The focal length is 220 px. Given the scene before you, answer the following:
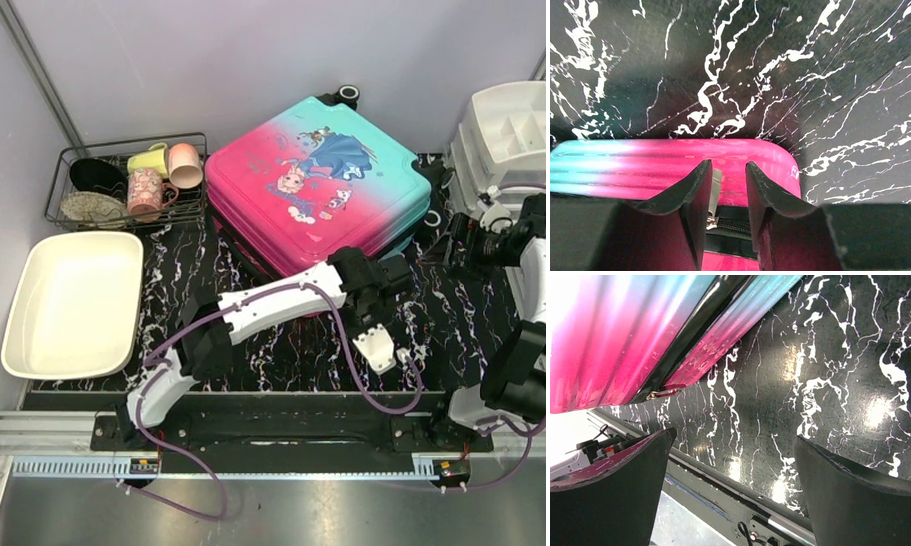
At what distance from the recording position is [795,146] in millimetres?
273

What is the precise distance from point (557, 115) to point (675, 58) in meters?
0.21

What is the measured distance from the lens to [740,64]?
0.21 meters

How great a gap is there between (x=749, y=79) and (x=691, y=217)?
16.9cm

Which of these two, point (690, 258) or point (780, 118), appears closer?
point (690, 258)

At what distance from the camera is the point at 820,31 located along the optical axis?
0.18 m

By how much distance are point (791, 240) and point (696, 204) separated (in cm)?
4.4

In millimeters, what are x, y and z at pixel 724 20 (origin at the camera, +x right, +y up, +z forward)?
(-6, 97, 181)

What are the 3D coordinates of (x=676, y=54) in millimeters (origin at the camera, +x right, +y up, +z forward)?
(-52, 80, 210)

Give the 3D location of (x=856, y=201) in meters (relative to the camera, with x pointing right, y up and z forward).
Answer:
(0.195, -0.100, 0.338)

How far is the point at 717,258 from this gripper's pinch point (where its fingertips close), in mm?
75

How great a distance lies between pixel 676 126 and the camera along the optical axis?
282 millimetres

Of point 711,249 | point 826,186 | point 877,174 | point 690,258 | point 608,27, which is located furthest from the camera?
point 826,186

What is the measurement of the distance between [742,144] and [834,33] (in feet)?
0.47

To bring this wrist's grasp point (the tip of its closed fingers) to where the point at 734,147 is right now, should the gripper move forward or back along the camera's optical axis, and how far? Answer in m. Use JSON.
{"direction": "forward", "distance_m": 0.106}

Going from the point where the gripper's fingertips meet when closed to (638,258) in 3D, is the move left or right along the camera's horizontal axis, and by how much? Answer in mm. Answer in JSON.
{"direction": "left", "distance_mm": 16}

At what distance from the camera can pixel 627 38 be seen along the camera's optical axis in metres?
0.21

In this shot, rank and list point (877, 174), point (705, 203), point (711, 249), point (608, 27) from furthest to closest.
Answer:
point (877, 174) → point (608, 27) → point (711, 249) → point (705, 203)

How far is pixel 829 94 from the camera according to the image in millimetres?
215

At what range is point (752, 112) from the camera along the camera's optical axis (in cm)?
24.6

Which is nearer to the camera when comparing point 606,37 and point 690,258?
point 690,258

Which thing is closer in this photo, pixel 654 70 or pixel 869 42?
pixel 869 42

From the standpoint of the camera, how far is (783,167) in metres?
0.24

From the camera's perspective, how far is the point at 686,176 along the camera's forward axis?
109mm

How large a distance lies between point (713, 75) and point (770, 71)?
0.184 feet

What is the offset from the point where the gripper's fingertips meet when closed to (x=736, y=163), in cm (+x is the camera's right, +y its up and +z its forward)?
(0.7, -0.8, 8.7)

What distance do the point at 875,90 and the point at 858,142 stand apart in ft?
0.23
